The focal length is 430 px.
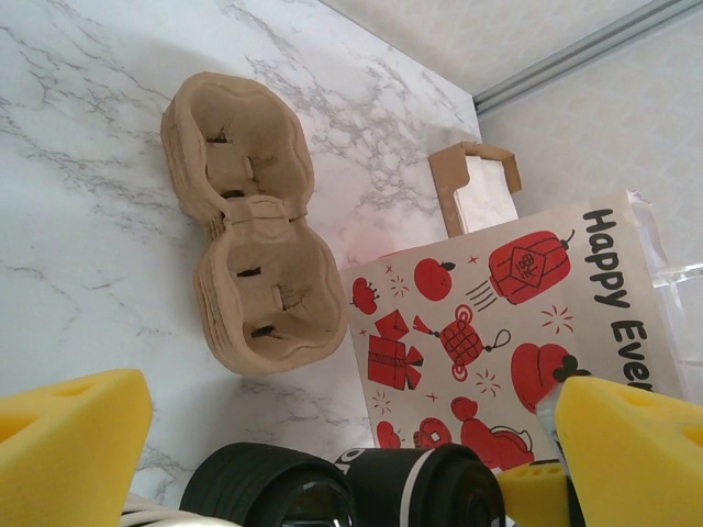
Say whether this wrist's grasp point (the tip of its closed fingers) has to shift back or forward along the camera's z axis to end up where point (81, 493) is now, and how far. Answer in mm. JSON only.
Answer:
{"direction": "back", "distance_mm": 22}

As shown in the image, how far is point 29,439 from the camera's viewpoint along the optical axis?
6.3 cm

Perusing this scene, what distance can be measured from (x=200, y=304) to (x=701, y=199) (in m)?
0.73

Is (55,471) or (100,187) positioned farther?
(100,187)

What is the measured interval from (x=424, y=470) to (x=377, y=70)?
1.691 feet

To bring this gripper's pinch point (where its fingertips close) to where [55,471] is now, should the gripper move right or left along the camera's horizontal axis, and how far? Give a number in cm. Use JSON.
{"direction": "left", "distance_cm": 4.7}

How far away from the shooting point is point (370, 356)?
1.405 feet

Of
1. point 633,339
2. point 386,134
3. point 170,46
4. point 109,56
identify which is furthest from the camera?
point 386,134

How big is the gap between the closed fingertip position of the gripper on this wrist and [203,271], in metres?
0.21

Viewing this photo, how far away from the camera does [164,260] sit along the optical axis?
0.32m

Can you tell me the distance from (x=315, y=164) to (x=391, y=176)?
0.13 metres

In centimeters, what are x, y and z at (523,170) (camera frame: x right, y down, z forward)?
(33.5, -17.6, 82.9)

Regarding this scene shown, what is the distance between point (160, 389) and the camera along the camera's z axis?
0.978ft

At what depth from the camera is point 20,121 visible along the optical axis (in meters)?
0.27

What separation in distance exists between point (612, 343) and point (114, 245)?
346mm

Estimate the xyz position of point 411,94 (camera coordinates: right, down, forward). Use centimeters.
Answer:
(9.3, -25.3, 65.1)

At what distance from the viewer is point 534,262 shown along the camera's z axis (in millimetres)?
314

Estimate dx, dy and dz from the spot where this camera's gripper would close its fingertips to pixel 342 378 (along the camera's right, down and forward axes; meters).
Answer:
(-0.009, 0.084, 0.326)

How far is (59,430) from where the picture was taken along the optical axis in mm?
67

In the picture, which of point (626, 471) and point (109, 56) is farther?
point (109, 56)

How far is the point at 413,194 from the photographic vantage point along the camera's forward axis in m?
0.59

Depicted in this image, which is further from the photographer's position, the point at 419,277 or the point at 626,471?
the point at 419,277

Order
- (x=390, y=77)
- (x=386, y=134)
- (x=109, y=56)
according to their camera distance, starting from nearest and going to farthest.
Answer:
(x=109, y=56)
(x=386, y=134)
(x=390, y=77)

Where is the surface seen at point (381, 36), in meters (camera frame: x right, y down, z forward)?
(0.046, -0.330, 0.626)

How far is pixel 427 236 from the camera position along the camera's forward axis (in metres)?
0.59

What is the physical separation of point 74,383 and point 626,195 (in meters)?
0.30

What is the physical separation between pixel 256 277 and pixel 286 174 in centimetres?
8.6
